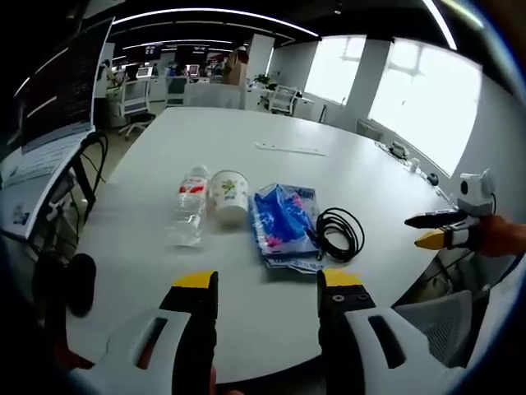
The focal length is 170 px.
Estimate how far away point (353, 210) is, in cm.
41.7
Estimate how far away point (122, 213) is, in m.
0.242
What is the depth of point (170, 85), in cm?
197.6
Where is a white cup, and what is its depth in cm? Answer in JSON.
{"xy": [228, 184], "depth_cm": 28.7}
